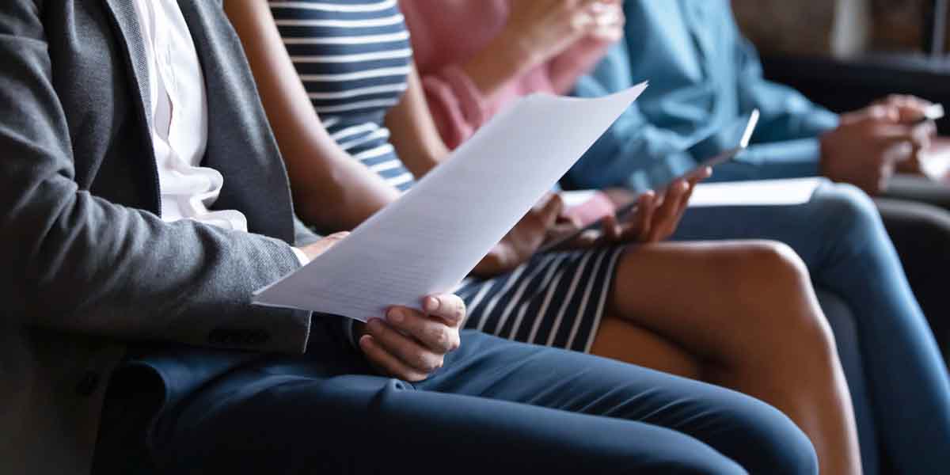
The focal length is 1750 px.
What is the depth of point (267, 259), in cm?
134.1
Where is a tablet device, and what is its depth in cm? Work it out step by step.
Location: (688, 174)
Endpoints: (540, 252), (758, 120)
Span in pixels = √((758 − 540)² + (252 − 120)²) = 255 px
Physical span ≈ 23.8 cm
Distance = focal length × physical span ÷ span in pixels = 1750 × 23.8 ÷ 255 = 163.3 cm
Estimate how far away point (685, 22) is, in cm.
235.3
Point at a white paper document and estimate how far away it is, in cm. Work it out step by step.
Location: (450, 212)
Endpoints: (256, 303), (644, 84)
Span in pixels = √((644 − 256)² + (303 − 84)²) = 446 px
Physical span ≈ 32.4 cm
Distance = focal length × physical span ÷ span in pixels = 1750 × 32.4 ÷ 446 = 127.1 cm
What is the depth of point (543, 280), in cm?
163.1
